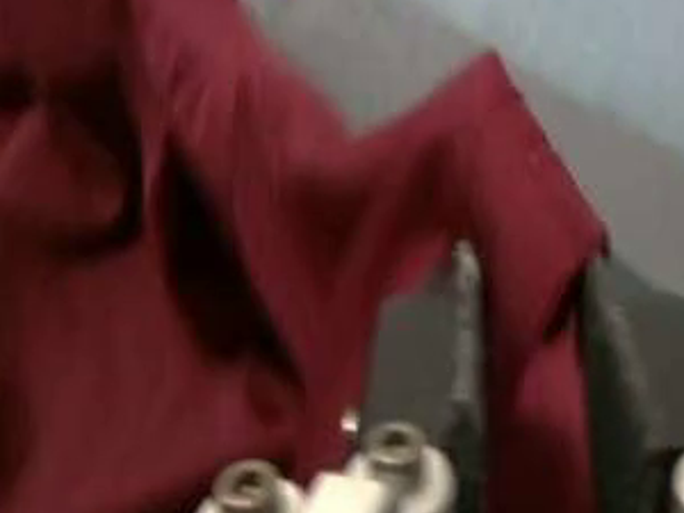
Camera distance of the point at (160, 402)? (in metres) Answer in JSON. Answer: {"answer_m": 0.299}
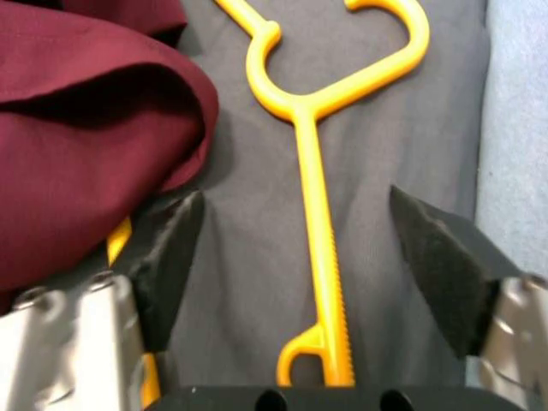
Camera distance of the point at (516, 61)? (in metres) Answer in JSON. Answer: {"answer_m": 0.155}
